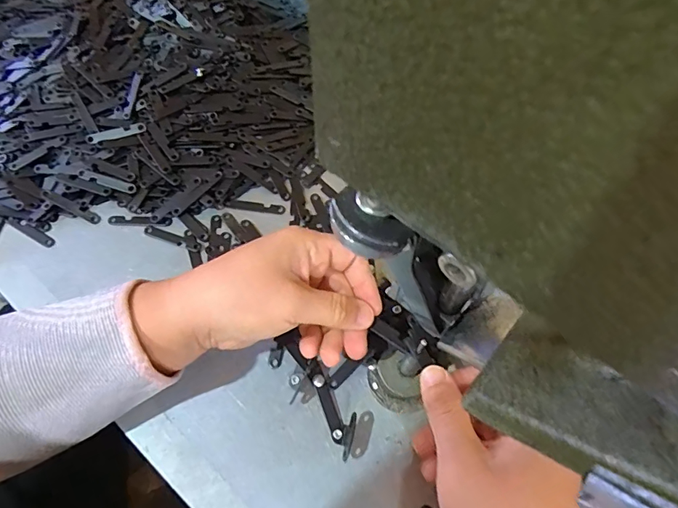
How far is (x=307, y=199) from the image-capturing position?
387mm

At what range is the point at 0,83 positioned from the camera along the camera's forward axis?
432 millimetres

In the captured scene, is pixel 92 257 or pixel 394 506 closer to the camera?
pixel 394 506

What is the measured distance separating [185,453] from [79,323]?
109 millimetres

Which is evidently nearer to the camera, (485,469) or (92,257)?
(485,469)

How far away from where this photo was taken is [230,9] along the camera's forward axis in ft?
1.540

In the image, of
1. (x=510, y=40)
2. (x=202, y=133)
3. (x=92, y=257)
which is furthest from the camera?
(x=202, y=133)

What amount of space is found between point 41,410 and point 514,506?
250mm

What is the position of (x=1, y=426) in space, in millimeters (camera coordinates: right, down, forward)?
(-185, 95, 248)

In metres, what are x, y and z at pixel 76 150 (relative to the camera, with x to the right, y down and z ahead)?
(-0.228, -0.090, 0.394)

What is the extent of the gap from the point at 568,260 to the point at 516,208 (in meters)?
0.012

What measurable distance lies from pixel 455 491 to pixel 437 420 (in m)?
0.033

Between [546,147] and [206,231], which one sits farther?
[206,231]

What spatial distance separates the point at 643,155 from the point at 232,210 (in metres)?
0.351

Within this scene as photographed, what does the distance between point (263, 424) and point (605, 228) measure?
280 millimetres

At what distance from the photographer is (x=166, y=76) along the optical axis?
418 millimetres

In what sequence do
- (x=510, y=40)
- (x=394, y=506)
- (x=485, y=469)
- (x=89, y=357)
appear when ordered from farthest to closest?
(x=394, y=506) → (x=89, y=357) → (x=485, y=469) → (x=510, y=40)

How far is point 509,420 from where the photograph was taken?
13.5cm

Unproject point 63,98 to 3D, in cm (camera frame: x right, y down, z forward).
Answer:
(-25.2, -14.3, 41.5)

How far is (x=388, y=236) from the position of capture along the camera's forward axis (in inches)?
5.19

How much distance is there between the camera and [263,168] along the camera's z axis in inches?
15.46

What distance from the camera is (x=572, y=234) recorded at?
0.069 m

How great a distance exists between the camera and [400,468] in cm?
29.1
